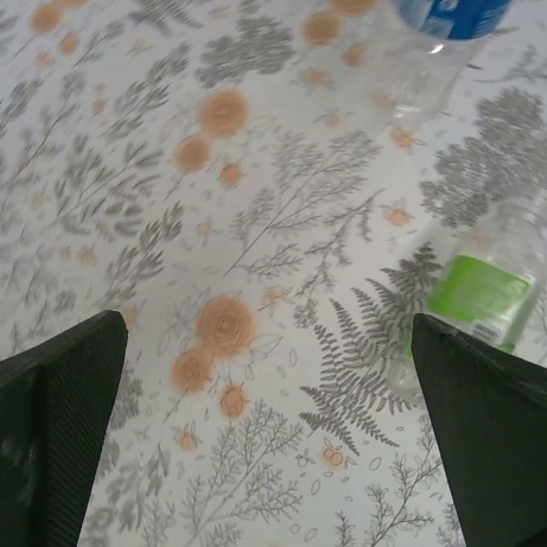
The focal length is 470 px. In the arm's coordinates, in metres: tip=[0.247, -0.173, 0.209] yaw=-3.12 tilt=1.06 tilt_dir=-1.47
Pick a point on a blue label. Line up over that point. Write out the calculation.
Blue label: at (447, 7)
Where the gripper would land: (308, 339)
Gap right in the picture ≈ 0.079 m
Gap up in the picture ≈ 0.154 m
Picture right, in the arm's axes = (cos(yaw), sin(yaw)) = (cos(-3.12), sin(-3.12)) = (-1.000, -0.022)
Picture up, in the arm's axes = (-sin(yaw), cos(yaw)) = (0.022, -1.000)
Move = gap right × picture right + gap up × picture up = 0.079 × (-1.000, -0.022) + 0.154 × (0.022, -1.000) = (-0.076, -0.156) m
New position = tip + move = (0.247, -0.173) + (-0.076, -0.156) = (0.171, -0.329) m
Distance to move = √((-0.076)² + (-0.156)²) = 0.174 m
Lined up before moving (within 0.02 m)? 0.174 ≥ 0.02, so no
